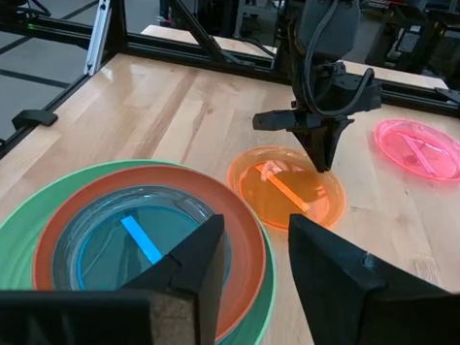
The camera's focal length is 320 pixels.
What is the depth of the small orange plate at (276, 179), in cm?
44.1
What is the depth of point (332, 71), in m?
0.365
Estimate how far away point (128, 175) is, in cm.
33.3
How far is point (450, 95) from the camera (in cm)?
64.7
